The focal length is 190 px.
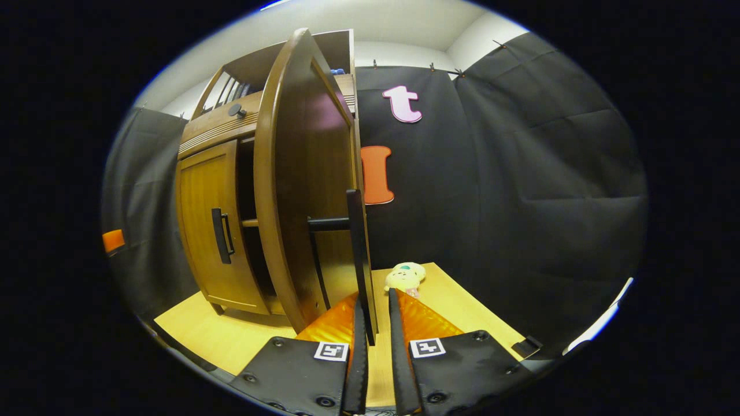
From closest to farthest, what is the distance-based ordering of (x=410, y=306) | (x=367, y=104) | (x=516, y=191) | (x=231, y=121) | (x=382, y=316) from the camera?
(x=410, y=306)
(x=231, y=121)
(x=382, y=316)
(x=516, y=191)
(x=367, y=104)

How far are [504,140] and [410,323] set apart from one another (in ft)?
3.158

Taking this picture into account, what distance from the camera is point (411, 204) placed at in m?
0.883

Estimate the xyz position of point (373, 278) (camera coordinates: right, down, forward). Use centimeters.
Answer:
(0.9, 34.1, 79.1)

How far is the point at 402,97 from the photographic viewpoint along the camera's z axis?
31.34 inches

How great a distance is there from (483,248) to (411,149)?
0.700 m

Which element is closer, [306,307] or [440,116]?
[306,307]

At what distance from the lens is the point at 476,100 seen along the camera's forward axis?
2.421 feet

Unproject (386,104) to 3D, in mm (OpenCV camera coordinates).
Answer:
(79, -641, 806)

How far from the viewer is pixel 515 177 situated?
63.7 centimetres

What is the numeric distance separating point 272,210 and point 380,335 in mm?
498

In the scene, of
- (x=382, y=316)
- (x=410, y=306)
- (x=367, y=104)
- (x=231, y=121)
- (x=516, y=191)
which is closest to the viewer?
(x=410, y=306)

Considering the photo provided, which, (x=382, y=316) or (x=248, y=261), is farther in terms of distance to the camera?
(x=382, y=316)

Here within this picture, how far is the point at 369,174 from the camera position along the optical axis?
845 mm

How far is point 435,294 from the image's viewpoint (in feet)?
1.925

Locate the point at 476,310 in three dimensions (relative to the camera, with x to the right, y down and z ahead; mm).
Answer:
(321, 340, 419)

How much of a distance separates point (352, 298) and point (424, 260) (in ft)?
2.881

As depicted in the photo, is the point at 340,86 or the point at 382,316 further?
the point at 382,316

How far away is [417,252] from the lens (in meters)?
0.916

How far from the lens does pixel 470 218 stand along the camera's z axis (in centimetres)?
87.8

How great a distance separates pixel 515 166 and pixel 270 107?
0.919m

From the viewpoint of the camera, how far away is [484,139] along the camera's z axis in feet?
2.508

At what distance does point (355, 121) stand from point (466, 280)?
41.52 inches
